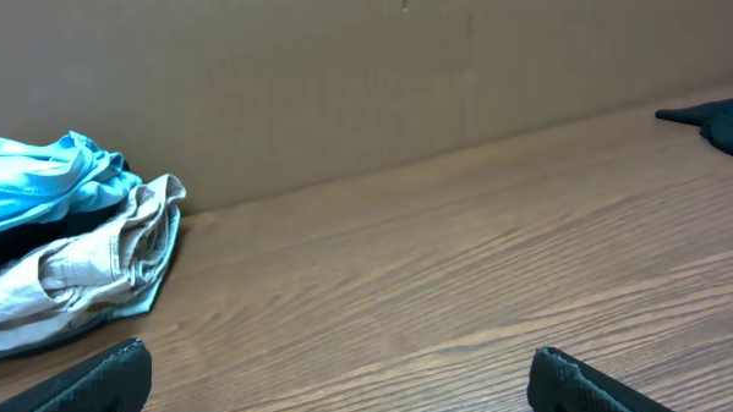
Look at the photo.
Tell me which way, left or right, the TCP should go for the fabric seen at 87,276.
Left.

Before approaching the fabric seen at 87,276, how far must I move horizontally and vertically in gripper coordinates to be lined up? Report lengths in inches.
Left: 8.8 in, down: 4.8 in.

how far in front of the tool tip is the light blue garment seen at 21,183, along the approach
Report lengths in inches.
Roughly 9.2 in.

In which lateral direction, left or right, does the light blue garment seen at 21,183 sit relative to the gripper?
Left.

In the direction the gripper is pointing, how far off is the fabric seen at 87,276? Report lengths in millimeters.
Roughly 215 mm.

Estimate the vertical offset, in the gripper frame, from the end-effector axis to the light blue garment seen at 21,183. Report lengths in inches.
Down: 1.7 in.

